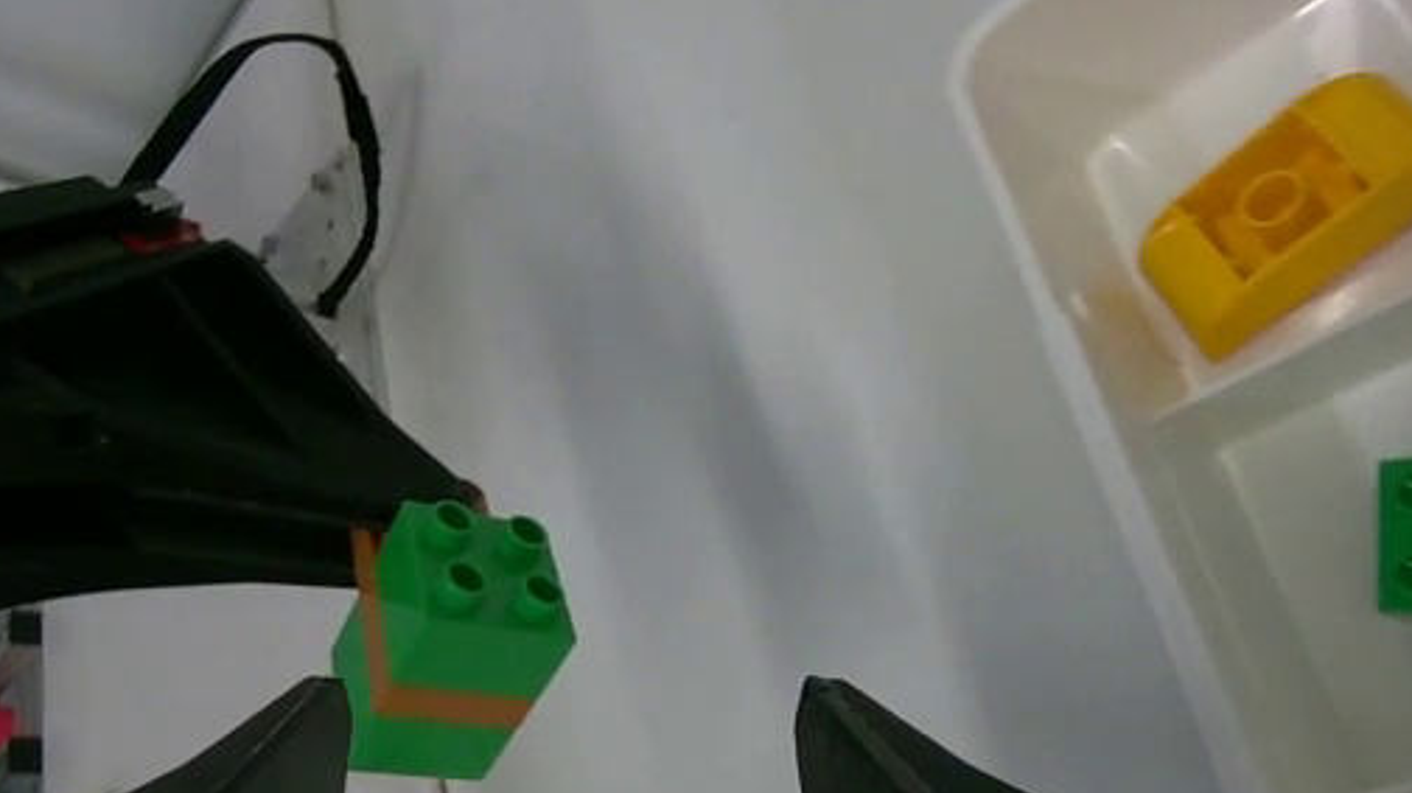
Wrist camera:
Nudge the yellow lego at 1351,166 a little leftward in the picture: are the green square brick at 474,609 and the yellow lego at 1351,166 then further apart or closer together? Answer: closer together
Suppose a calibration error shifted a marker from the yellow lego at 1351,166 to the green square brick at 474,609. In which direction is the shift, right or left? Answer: left
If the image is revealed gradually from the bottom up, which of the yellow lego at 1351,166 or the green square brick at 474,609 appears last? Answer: the yellow lego
